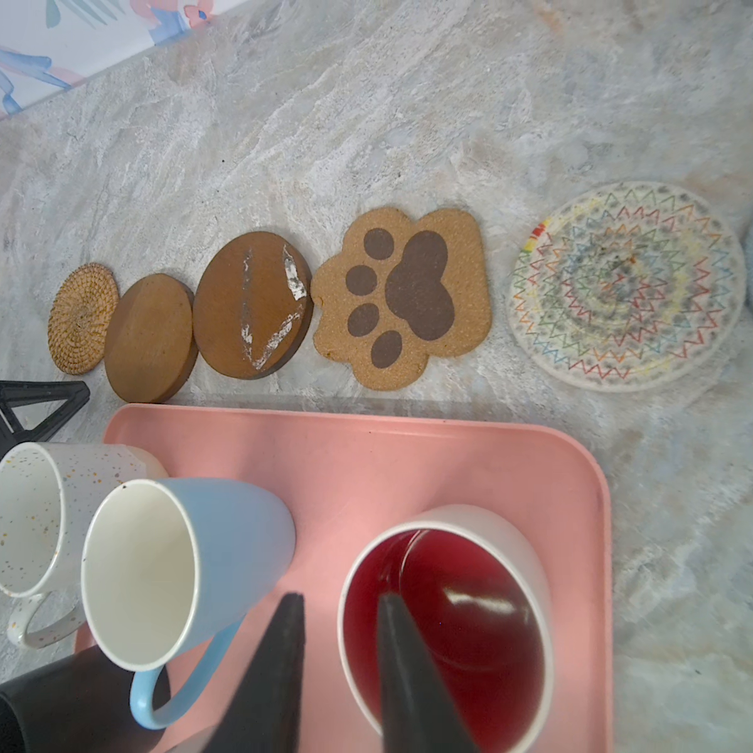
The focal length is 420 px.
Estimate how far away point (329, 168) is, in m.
0.333
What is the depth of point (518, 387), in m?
0.246
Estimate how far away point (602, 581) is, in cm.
20.6
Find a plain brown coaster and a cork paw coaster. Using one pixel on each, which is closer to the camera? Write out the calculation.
Plain brown coaster: pixel (148, 343), depth ≈ 37.7 cm
Cork paw coaster: pixel (403, 286), depth ≈ 28.5 cm
Depths: 28.5 < 37.7
Closer: cork paw coaster
